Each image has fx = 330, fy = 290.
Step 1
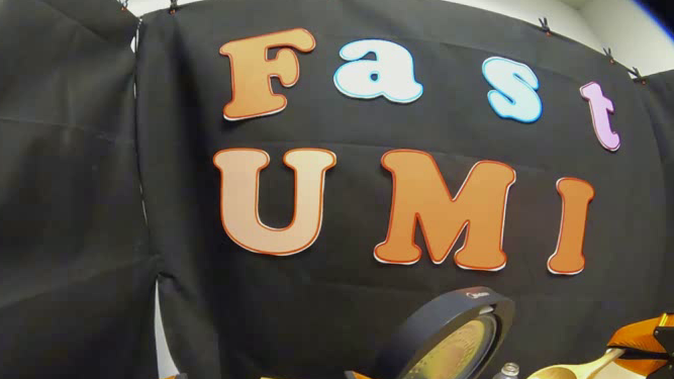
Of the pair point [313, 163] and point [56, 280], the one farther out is point [313, 163].
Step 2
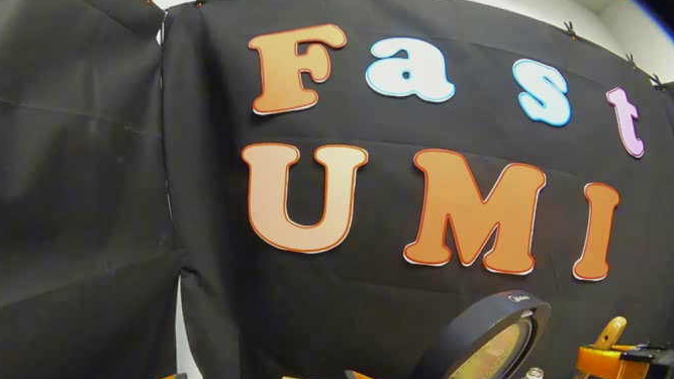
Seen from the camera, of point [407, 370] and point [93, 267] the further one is point [407, 370].
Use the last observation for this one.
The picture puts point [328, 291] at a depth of 808 millimeters.
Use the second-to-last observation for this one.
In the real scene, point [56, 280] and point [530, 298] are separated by 1175 millimeters, point to point.
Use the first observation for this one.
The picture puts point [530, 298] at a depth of 758 millimeters.
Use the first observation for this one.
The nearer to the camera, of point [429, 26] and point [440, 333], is point [440, 333].
